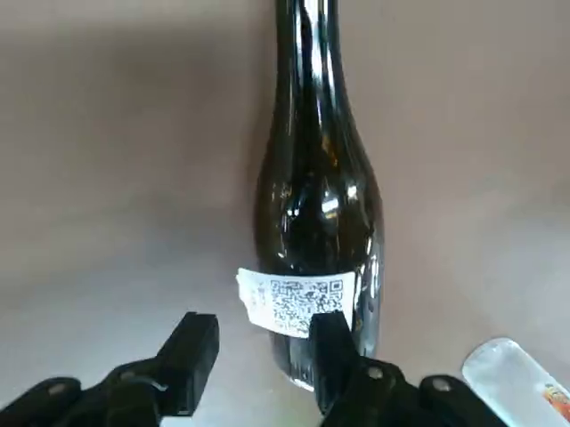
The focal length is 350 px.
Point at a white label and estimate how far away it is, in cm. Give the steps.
Pixel: (298, 302)
Edge pixels: (242, 302), (352, 305)
Apparent size = √((352 - 242)² + (305 - 302)²) = 110 px
Real size ≈ 6.9 cm
Depth = focal length · real size / apparent size = 350 · 6.9 / 110 = 22.0 cm
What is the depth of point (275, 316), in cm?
21.3
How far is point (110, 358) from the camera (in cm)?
27.9
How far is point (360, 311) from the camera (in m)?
0.22
